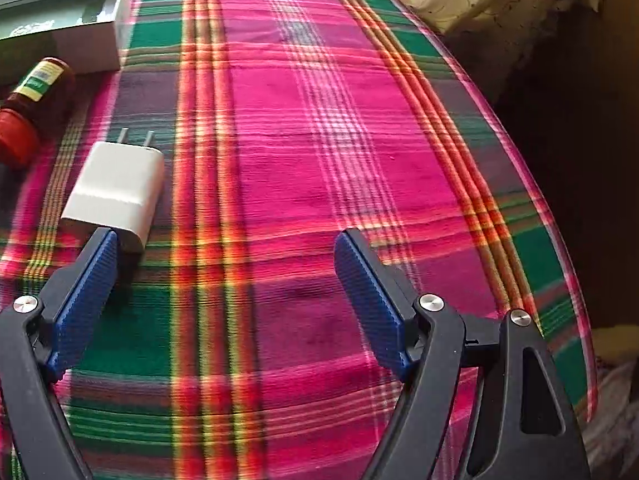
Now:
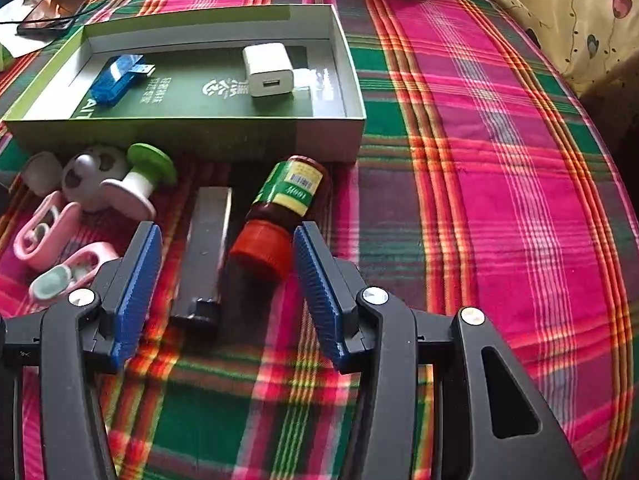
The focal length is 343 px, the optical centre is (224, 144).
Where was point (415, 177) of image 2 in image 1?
[180, 74]
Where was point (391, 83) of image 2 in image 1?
[181, 6]
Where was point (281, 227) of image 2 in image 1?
[19, 113]
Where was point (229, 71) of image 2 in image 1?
[36, 17]
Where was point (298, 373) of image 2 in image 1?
[36, 252]
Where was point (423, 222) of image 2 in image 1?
[180, 110]
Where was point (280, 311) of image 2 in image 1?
[27, 195]
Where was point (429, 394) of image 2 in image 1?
[177, 281]
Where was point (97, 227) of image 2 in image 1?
out of view
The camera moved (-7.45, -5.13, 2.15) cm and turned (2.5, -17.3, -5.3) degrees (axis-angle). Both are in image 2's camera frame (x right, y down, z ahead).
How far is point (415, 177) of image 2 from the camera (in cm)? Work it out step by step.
Match in image 1: (180, 74)
Lens distortion: too large to triangulate
Depth by eye: about 17.9 cm
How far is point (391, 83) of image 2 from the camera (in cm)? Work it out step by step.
Match in image 1: (181, 6)
Lens distortion: too large to triangulate
Depth by eye: about 24.1 cm
